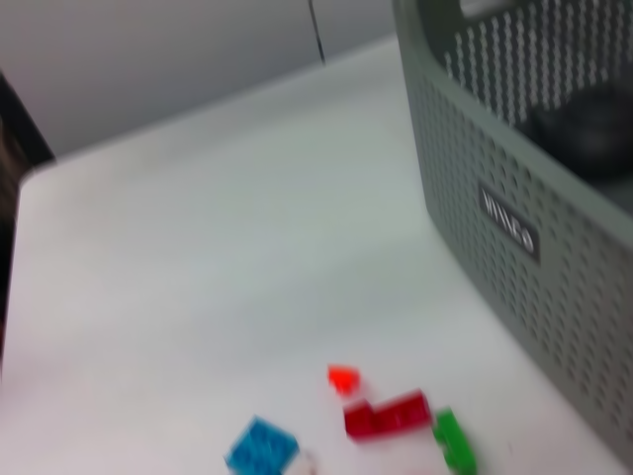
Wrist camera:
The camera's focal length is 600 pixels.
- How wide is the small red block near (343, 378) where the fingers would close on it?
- 2.1cm.
